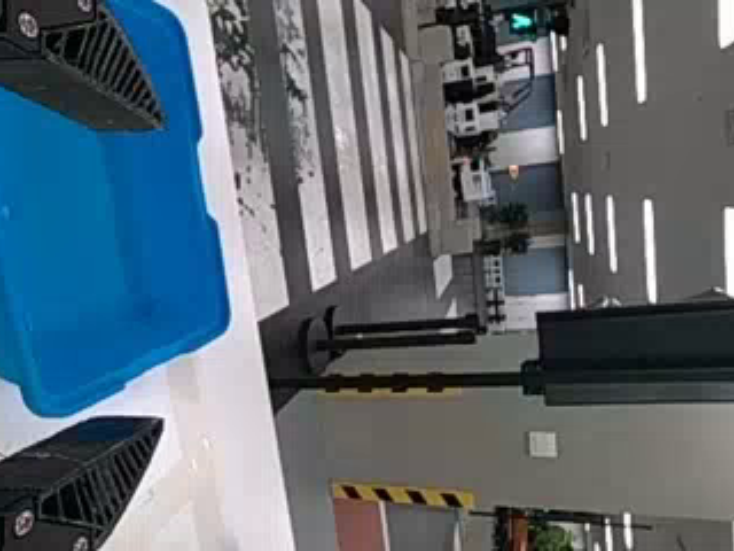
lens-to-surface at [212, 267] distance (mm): 508
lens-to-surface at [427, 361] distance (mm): 2803
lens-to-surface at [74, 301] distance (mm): 434
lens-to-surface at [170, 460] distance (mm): 525
